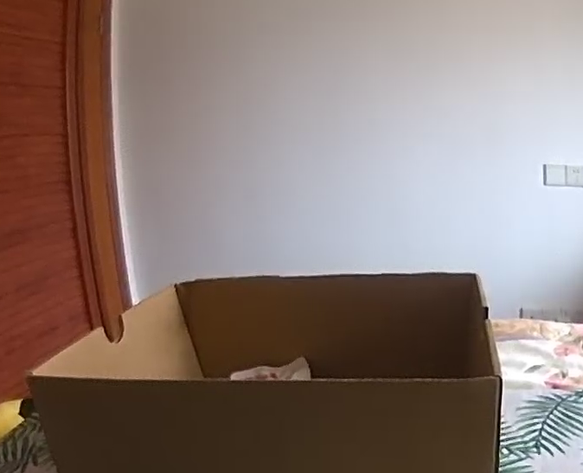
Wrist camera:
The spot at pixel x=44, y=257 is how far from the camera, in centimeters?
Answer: 122.0 cm
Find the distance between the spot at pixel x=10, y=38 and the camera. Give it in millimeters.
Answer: 1080 mm
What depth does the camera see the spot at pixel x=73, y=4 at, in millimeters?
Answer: 1283 mm
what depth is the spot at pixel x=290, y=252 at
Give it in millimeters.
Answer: 2254 mm
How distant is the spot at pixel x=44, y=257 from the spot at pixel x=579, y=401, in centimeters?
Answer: 119.2 cm
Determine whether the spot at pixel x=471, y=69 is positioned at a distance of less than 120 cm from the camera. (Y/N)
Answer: N
